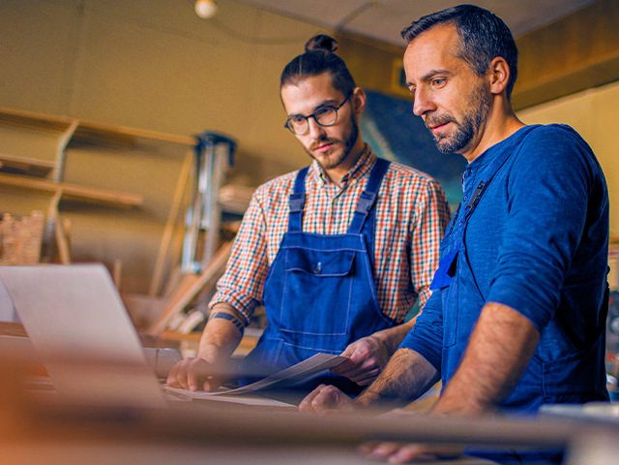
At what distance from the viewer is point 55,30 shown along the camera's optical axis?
171 inches

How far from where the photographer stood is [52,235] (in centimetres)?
421

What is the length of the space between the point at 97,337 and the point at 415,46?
0.87 meters

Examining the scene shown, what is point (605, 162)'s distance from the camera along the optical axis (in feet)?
14.4

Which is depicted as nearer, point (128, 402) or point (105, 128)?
point (128, 402)

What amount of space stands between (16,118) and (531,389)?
3.96 metres

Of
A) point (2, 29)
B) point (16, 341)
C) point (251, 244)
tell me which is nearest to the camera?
point (16, 341)

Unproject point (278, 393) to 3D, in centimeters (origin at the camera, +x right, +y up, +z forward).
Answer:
(-6, -31, 125)

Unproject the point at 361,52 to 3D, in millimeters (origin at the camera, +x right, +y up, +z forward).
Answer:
(427, 1482, 5375)

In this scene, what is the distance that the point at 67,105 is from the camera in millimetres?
4383

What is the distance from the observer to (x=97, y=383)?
0.71 meters

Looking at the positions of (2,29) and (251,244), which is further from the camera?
(2,29)

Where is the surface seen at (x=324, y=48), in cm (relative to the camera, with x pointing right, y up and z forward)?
(5, 57, 203)

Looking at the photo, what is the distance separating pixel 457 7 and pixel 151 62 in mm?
3720

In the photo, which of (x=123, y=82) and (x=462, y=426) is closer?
(x=462, y=426)

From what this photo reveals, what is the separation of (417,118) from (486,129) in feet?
11.2

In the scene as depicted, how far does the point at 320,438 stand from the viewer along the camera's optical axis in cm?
38

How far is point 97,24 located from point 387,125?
212 centimetres

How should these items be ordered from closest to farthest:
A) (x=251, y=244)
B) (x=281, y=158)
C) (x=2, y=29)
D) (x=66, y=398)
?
(x=66, y=398) < (x=251, y=244) < (x=2, y=29) < (x=281, y=158)

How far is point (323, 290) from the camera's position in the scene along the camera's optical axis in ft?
5.97

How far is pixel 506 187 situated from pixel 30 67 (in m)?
3.99

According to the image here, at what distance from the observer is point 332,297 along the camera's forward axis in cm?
180

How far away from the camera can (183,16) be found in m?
4.74
